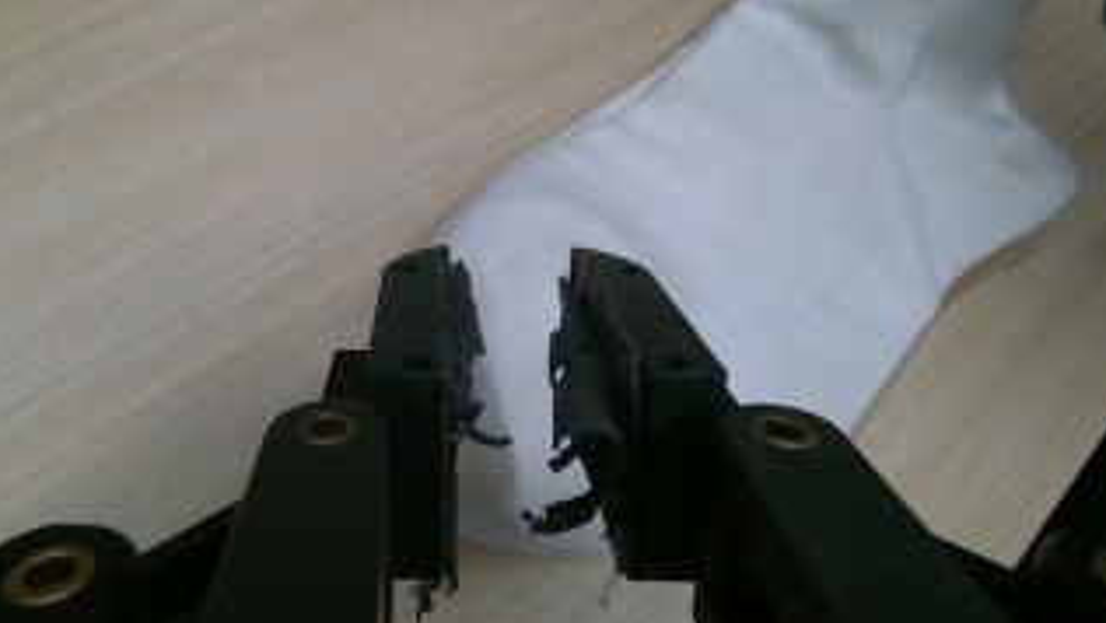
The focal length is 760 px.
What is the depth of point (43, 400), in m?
0.13
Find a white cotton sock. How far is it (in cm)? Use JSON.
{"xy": [817, 162], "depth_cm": 18.8}
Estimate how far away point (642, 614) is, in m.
0.14
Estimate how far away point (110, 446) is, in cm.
12.7
